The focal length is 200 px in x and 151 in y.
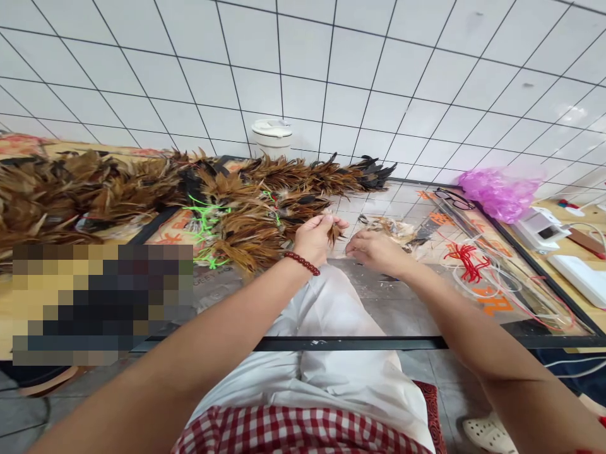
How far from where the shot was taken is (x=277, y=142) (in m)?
0.486

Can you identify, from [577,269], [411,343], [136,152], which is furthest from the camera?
[136,152]

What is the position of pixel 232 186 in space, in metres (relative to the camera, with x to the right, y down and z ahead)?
(-0.115, -0.093, 0.374)

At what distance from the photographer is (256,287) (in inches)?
10.17

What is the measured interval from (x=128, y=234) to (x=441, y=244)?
617mm

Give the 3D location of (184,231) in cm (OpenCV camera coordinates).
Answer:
(-20.7, 1.2, 41.3)

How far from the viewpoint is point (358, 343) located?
0.257 meters

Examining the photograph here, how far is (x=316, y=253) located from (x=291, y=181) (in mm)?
286

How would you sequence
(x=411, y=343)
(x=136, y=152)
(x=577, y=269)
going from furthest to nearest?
(x=136, y=152)
(x=577, y=269)
(x=411, y=343)

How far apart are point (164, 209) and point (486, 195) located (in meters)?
0.798

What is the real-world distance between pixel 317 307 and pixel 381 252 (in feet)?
0.716

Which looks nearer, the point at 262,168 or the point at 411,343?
the point at 411,343

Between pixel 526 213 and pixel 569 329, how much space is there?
14.40 inches

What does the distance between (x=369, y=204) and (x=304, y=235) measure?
55.6cm

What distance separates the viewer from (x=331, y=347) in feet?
0.842

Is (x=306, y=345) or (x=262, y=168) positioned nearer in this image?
(x=306, y=345)

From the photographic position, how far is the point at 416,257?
35.9cm

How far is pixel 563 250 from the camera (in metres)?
0.427

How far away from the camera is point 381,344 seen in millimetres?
256

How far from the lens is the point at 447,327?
230mm

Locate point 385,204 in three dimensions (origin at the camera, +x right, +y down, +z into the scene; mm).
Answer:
(341, -126, 770)

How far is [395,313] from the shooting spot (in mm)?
1042

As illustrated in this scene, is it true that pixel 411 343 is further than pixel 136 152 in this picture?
No
